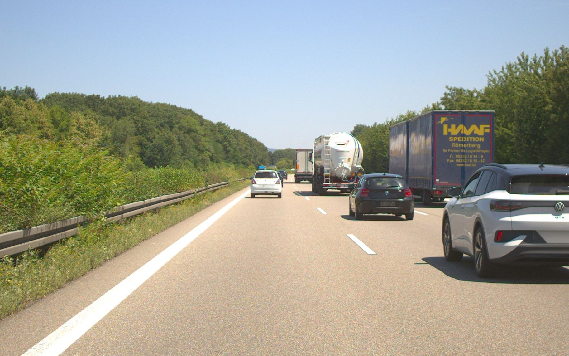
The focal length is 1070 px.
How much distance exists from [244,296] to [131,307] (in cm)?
159

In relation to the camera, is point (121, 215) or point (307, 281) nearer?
point (307, 281)

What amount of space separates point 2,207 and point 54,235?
2103mm

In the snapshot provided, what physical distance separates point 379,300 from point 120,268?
205 inches

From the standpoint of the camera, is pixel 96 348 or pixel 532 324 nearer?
pixel 96 348

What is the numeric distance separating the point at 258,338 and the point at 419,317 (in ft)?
7.10

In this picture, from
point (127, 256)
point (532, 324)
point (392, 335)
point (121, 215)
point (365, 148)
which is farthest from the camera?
point (365, 148)

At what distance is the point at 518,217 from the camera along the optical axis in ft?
43.9

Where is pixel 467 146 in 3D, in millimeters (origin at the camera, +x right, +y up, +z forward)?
(7321, 1242, 42661)

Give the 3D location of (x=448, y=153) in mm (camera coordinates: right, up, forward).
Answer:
(6571, 982, 42792)

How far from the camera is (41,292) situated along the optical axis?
12.4 meters

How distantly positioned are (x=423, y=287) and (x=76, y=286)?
14.7ft

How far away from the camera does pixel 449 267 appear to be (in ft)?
55.2

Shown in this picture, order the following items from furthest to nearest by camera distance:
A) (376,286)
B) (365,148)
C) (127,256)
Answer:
(365,148) > (127,256) > (376,286)

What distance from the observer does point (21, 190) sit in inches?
593

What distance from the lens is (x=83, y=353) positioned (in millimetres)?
8922

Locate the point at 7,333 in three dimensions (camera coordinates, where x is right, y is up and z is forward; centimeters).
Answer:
(-256, -143, 989)

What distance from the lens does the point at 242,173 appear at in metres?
79.7

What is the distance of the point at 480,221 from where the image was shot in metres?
15.6

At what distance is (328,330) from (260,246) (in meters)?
11.0

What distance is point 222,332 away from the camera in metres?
9.99

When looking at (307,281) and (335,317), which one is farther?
(307,281)

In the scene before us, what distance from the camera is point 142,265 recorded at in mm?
16871
